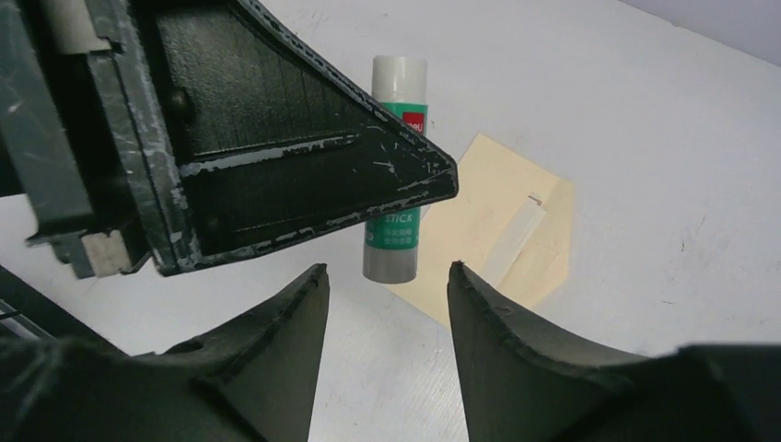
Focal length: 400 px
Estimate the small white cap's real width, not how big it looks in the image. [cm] approx. 1.7cm
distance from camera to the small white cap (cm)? approx. 12.1cm
